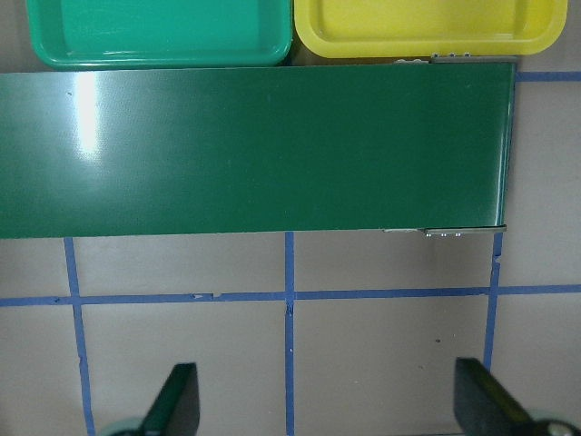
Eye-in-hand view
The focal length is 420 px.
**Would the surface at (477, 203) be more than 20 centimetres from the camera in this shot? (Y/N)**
Y

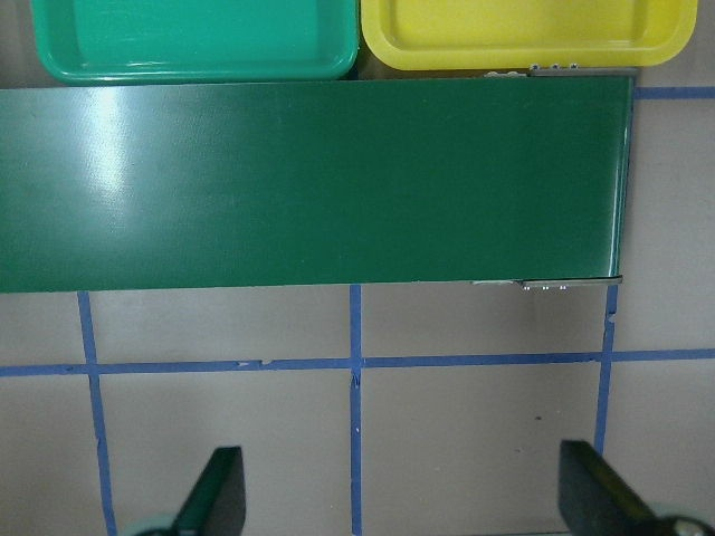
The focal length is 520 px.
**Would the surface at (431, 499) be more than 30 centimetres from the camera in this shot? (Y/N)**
Y

